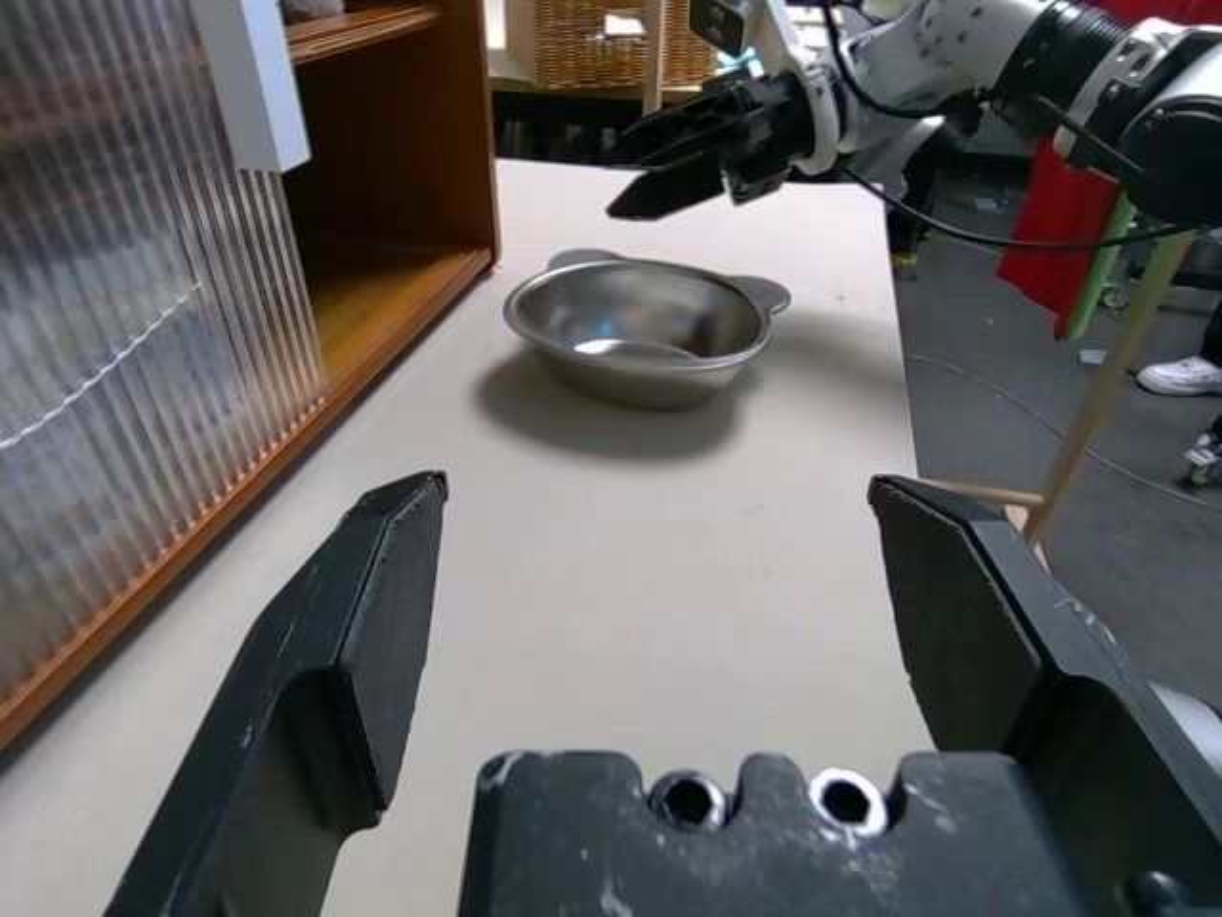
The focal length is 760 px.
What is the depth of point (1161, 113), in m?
0.328
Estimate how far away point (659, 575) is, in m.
0.294
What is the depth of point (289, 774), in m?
0.066
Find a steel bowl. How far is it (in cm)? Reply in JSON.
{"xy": [638, 325], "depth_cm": 44.6}
